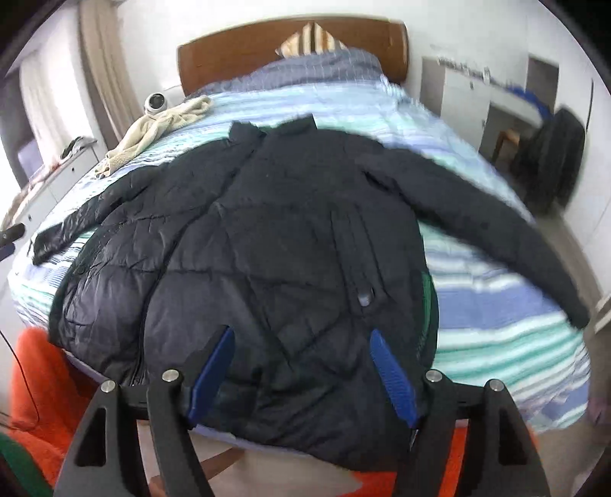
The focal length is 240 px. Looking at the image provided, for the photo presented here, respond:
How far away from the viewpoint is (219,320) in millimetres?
174

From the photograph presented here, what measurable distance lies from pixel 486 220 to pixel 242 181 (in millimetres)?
381

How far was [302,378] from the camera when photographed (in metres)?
0.143

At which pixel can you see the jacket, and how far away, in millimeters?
[286, 229], 234 millimeters

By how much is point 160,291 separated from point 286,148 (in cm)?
36.2

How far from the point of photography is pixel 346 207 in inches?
10.40

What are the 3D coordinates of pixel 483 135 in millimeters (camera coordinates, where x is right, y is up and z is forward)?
(1391, 985, 1179)

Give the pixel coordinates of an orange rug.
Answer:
[34, 382]

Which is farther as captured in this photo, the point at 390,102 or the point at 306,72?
the point at 306,72

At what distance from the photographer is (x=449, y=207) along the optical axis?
10.69 inches

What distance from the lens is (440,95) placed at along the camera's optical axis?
1.102 metres

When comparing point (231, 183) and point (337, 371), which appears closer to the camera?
point (337, 371)

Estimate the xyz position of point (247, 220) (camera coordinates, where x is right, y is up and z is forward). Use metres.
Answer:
(-0.058, 0.048, 0.252)

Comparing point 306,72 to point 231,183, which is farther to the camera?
point 306,72

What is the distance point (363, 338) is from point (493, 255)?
24.3 cm

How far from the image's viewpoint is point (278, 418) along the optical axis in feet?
0.448

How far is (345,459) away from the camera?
10.7 centimetres

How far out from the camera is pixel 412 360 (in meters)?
0.080

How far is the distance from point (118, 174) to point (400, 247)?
812 millimetres
